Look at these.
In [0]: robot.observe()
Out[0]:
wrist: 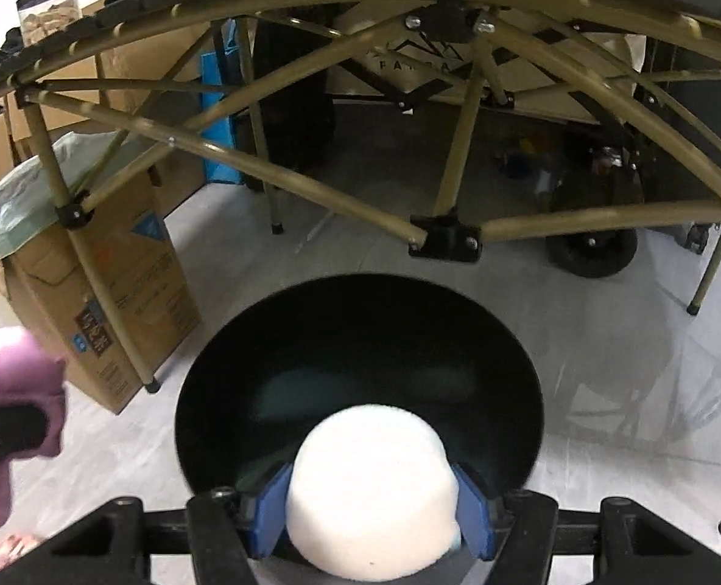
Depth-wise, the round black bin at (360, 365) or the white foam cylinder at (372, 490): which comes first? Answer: The white foam cylinder
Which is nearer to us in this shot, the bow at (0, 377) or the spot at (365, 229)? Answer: The bow at (0, 377)
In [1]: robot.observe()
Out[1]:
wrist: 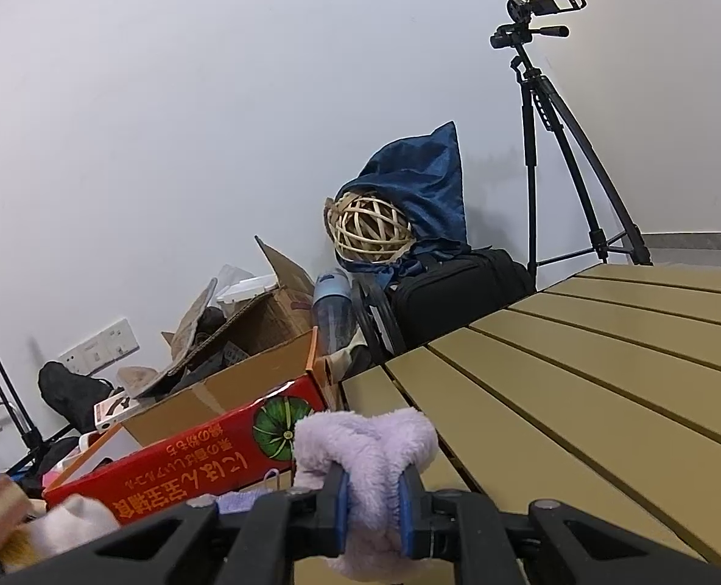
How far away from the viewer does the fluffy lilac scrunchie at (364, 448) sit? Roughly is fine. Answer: Around 0.12 meters
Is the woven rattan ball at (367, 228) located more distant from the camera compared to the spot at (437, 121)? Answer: No
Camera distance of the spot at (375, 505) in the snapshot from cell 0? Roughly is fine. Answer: Around 0.11 meters
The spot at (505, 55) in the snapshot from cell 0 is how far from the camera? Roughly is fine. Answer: Around 0.60 meters
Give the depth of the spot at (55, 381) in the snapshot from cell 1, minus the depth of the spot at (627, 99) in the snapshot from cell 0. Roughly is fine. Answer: 0.77 meters
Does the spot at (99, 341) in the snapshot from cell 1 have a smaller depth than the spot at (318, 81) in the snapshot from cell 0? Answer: No
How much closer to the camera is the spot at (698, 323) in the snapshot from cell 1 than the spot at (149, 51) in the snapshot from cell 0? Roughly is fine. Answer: 0.48 meters
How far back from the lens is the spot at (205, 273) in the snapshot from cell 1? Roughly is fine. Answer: Around 1.09 meters
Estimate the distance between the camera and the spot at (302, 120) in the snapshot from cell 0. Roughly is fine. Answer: Around 0.78 meters
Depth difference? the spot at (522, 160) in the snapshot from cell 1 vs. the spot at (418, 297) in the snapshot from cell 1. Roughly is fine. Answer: Around 0.42 meters
